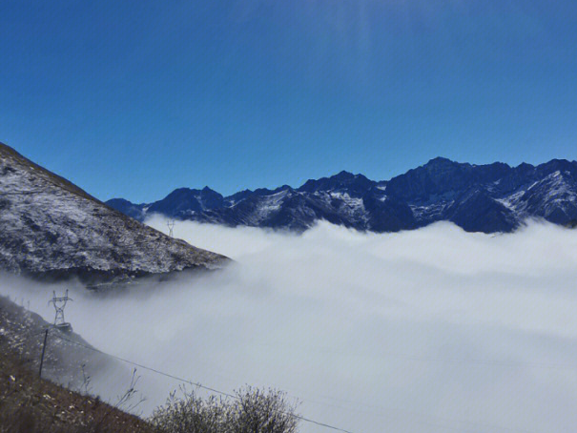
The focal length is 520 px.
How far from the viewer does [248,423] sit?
110 feet

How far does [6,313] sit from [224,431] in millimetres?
35942

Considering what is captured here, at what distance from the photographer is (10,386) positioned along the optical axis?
29.0 m

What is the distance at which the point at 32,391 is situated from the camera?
101 ft

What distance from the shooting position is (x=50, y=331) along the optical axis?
63347mm

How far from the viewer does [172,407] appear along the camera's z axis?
102ft

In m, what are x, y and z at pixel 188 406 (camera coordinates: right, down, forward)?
(-5.60, 10.70, 31.83)

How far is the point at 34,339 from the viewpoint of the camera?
58.5 meters

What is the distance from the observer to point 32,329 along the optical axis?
196ft

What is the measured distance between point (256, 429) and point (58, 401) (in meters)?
11.3

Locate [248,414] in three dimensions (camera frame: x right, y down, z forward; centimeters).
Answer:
(-234, 1209, 3431)

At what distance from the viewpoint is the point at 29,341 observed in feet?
186

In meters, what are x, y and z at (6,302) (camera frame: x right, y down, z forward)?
(-30.04, 8.84, 59.67)

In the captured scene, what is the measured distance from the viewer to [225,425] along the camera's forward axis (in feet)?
108
